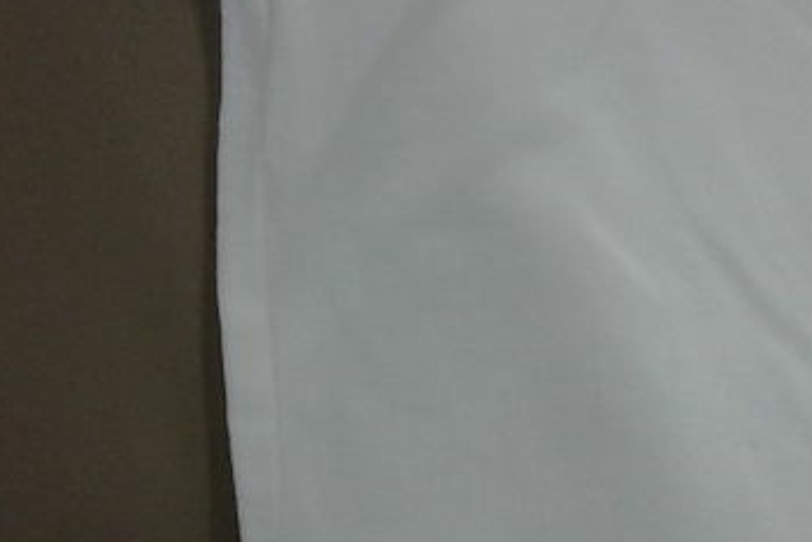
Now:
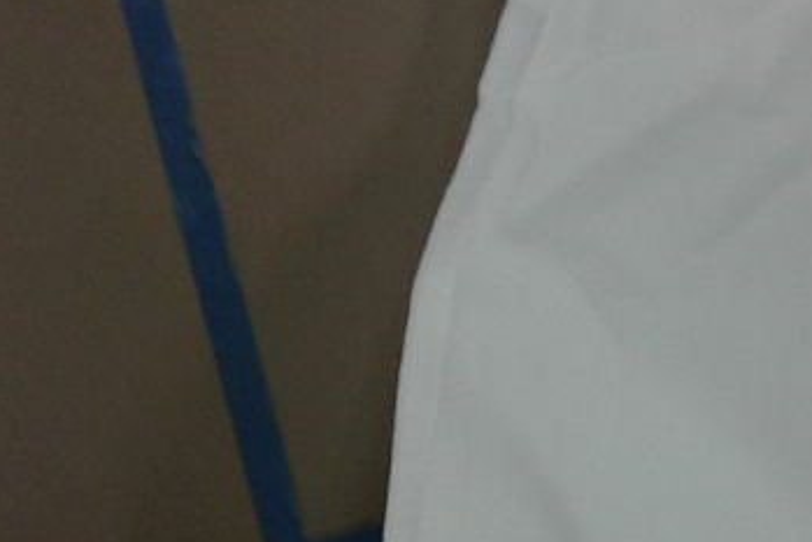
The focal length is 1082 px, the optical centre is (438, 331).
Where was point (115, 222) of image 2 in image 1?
out of view
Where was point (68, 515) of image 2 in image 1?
out of view
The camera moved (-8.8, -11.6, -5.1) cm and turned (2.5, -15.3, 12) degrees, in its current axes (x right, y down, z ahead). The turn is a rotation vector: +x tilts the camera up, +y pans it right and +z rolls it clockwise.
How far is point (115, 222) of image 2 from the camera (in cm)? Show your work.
Match in image 1: out of view, so can't triangulate
Depth by eye ≈ 24.3 cm
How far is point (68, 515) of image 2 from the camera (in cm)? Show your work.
Match in image 1: out of view, so can't triangulate
Depth by eye ≈ 23.2 cm
